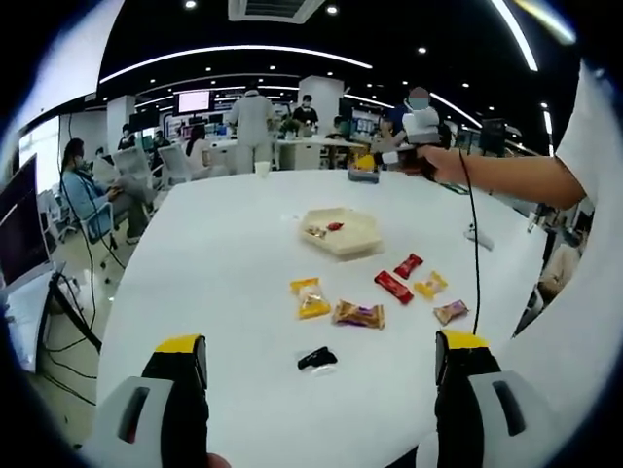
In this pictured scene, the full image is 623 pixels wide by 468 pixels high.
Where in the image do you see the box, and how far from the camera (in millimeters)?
(342,234), 531 millimeters

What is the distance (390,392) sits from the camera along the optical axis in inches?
8.01

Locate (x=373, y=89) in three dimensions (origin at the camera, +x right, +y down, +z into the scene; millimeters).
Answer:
(1698, -4512, 4837)

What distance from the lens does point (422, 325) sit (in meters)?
0.30

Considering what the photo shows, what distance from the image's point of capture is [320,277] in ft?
1.30

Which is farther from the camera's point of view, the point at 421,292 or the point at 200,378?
the point at 421,292

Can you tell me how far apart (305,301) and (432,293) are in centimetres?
25.2

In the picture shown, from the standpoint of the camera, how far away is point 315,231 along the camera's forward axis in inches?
20.50

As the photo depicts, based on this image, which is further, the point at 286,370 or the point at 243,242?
the point at 243,242

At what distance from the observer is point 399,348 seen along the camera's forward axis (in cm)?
26.4

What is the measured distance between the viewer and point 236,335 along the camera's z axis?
0.873 ft

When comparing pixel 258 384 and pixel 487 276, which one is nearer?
pixel 258 384

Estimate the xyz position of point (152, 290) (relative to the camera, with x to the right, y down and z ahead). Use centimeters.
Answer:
(-32.9, 10.1, 30.6)

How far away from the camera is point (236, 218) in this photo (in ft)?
1.89

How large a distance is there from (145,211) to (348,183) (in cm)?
177.9

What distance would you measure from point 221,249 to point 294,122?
124.60 inches

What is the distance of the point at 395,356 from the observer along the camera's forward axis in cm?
25.3

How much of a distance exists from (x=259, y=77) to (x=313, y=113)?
9.581 ft
